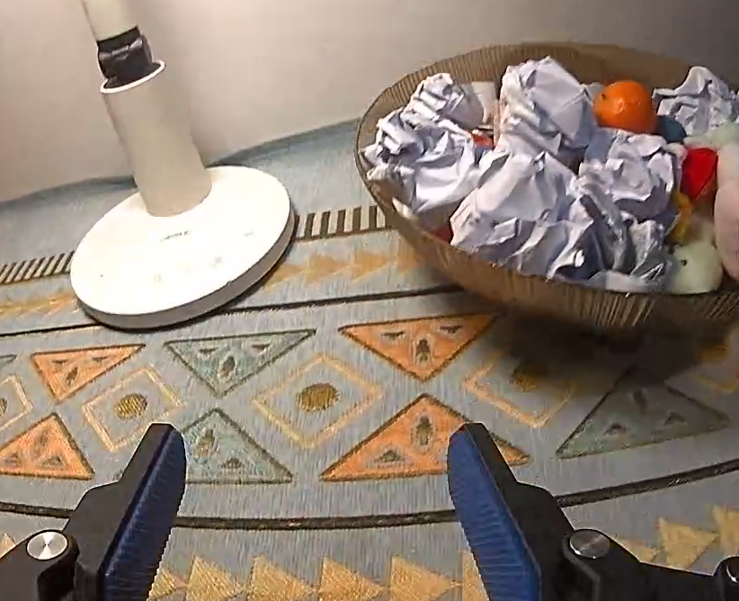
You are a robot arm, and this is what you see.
The surface at (733, 40) is more remote from the camera than the surface at (511, 104) by 4 inches.
Along the camera's viewing axis, the surface at (325, 209) is 15 inches out.
From the camera's viewpoint, the closer of the surface at (425, 597) and the surface at (688, 122) is the surface at (425, 597).
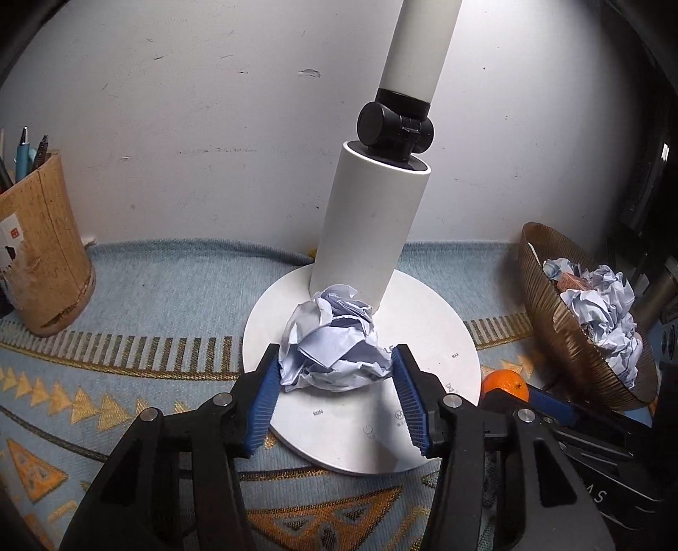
The surface at (512, 210) is more remote from the camera than the surface at (212, 406) by 7 inches.
Along the camera's viewing axis, the surface at (218, 283) is 7 inches out.
From the camera's viewpoint, the closer of the surface at (337, 80) and the surface at (465, 132) is the surface at (337, 80).
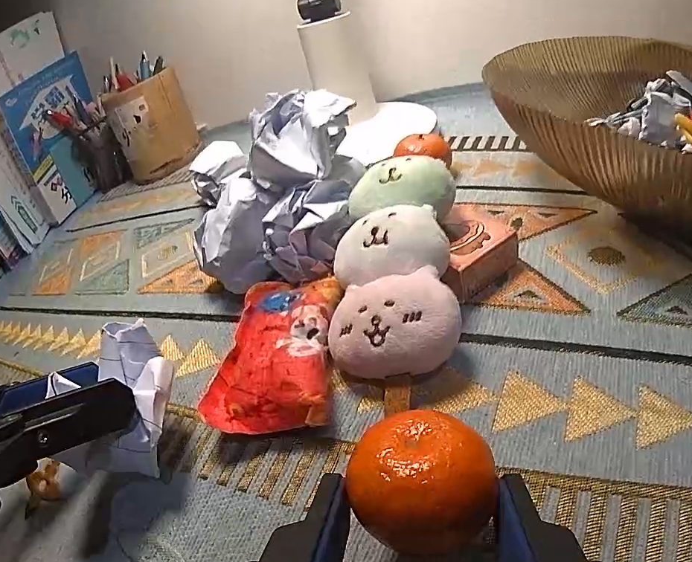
Along the camera's viewing axis, the surface at (646, 70) is 12 inches out.
From the camera's viewpoint, the closer of the surface at (606, 284) and the surface at (506, 169) is the surface at (606, 284).
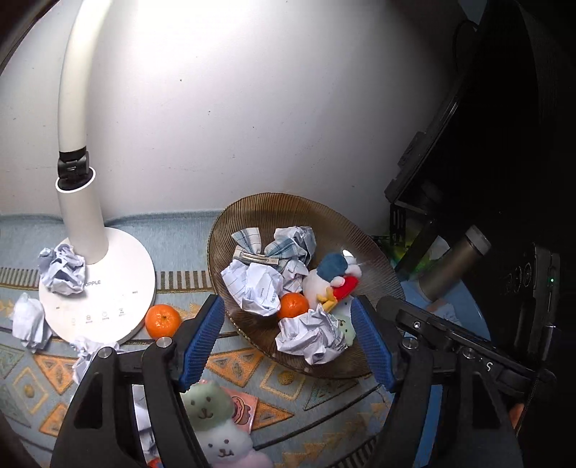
Along the camera's viewing axis, the surface at (129, 136) is 7 inches out.
From the camera's viewpoint, the closer of the surface at (338, 69) and the surface at (170, 97) is the surface at (170, 97).
